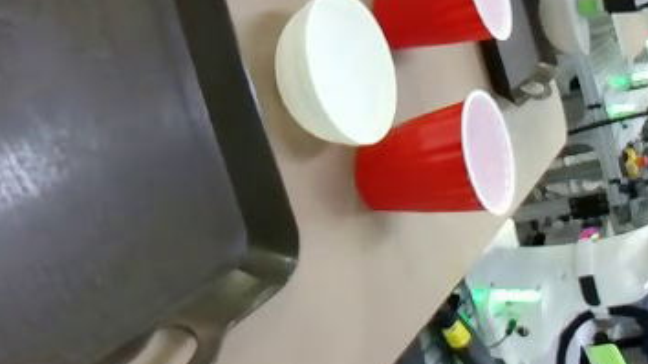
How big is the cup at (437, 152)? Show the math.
Physical size ≈ 12.8 cm
Endpoints: (357, 152), (511, 152)
Size in pixels = 511 − 357 = 154 px
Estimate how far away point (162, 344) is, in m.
0.329
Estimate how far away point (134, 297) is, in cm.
32.2
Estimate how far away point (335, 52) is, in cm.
46.8
